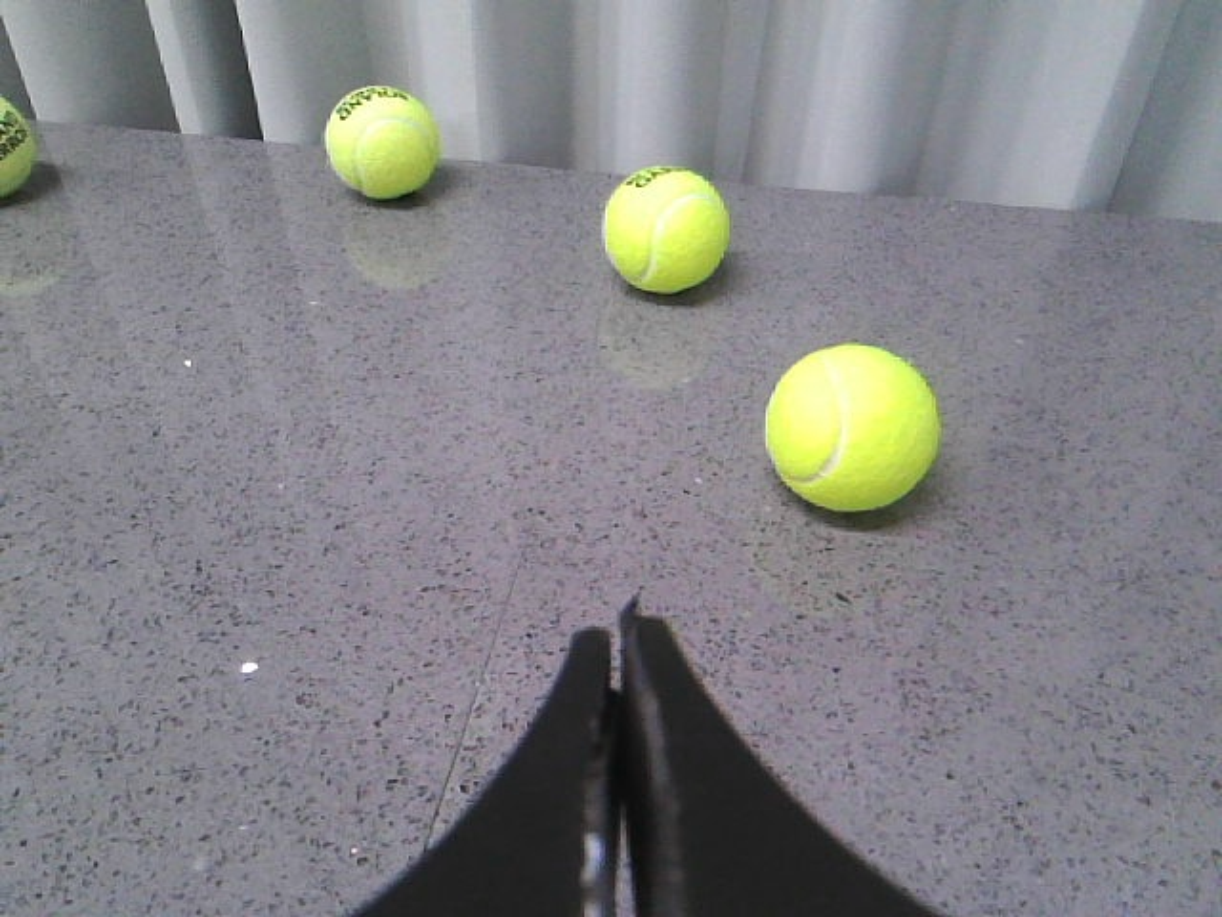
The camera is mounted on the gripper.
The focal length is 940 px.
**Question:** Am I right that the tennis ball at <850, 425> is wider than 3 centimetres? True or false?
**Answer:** True

